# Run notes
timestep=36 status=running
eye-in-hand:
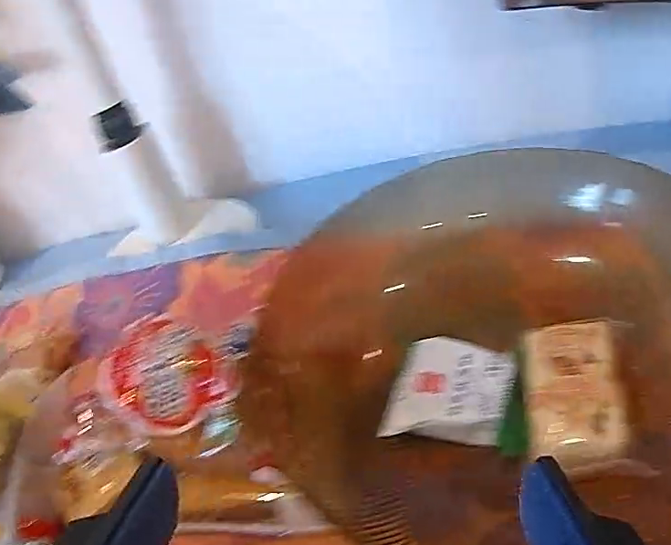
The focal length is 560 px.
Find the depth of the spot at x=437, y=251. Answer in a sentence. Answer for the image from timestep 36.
Its depth is about 0.348 m.
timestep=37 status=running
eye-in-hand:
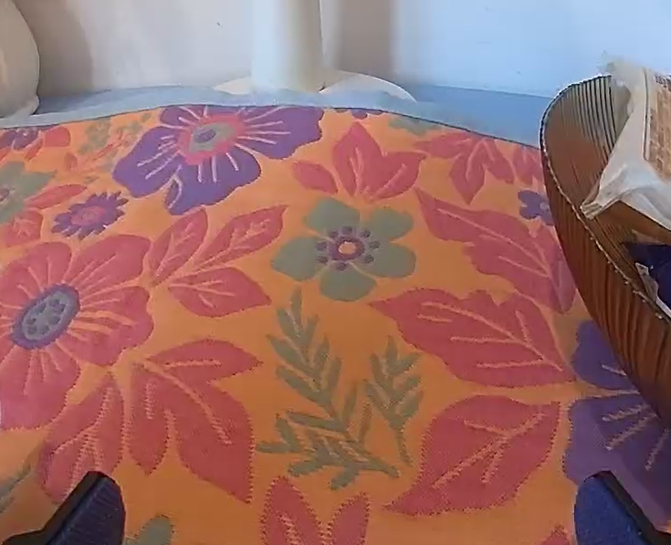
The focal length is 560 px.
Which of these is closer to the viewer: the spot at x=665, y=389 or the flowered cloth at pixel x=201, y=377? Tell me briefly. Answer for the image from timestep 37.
The spot at x=665, y=389, I think.
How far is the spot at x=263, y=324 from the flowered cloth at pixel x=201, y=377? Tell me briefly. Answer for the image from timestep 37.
Somewhere around 0.032 m.
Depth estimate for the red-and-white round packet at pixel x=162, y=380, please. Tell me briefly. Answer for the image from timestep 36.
Estimated at 0.271 m.
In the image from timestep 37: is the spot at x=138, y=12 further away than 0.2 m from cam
Yes
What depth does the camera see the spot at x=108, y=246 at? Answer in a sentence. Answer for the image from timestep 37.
That's 0.252 m.
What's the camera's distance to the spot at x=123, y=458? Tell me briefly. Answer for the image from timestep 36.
0.289 m.
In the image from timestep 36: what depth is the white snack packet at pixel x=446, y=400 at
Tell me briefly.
0.282 m from the camera.
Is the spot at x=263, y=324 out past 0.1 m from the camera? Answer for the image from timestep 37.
Yes
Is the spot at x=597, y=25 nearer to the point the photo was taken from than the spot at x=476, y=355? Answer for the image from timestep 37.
No
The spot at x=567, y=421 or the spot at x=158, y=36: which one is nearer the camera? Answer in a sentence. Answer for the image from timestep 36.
It's the spot at x=567, y=421.
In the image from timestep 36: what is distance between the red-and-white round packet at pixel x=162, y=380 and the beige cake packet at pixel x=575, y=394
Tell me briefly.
About 0.203 m.
